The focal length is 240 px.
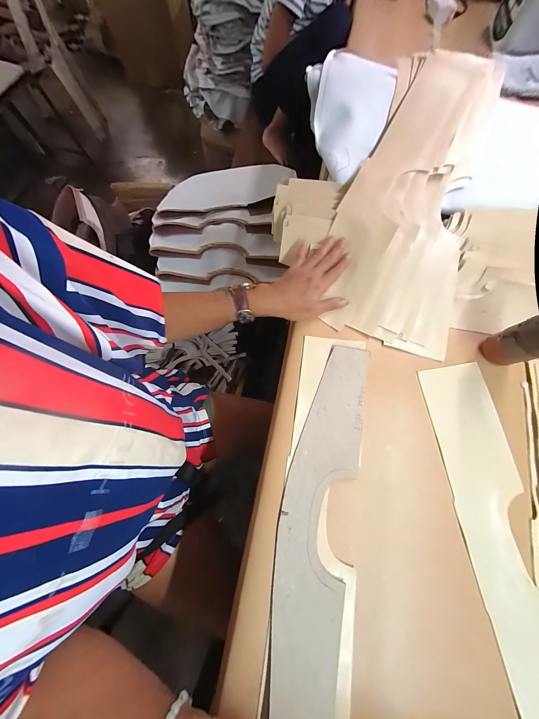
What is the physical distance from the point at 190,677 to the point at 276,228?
638 mm

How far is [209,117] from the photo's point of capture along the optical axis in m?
1.30

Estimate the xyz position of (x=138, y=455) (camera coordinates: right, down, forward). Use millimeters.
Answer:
(-117, 86, 213)

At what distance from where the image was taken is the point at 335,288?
359 mm

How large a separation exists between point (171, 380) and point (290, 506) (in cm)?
30.4

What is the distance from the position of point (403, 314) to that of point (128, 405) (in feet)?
1.20

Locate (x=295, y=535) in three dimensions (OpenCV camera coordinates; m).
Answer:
(0.030, 0.203, 0.275)

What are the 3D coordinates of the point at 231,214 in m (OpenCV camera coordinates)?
(-0.115, -0.441, 0.726)

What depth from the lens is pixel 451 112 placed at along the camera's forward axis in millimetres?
359

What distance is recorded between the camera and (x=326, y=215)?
0.37 meters

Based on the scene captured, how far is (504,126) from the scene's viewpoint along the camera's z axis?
1.368 ft

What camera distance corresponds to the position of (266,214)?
69.4 centimetres

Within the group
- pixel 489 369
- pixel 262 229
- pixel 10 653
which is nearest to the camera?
pixel 10 653

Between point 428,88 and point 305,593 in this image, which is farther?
point 428,88

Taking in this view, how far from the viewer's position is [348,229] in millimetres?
357

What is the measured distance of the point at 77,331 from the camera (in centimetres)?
16.9

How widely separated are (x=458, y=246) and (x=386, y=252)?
116 mm

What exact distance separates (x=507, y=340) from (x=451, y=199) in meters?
0.24

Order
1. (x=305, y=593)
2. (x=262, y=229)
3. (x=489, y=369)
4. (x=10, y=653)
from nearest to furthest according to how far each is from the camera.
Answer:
1. (x=10, y=653)
2. (x=305, y=593)
3. (x=489, y=369)
4. (x=262, y=229)

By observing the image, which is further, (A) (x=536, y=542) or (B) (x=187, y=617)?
(B) (x=187, y=617)

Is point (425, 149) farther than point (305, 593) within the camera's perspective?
Yes

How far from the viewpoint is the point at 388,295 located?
348 mm

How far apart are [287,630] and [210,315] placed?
14.26 inches
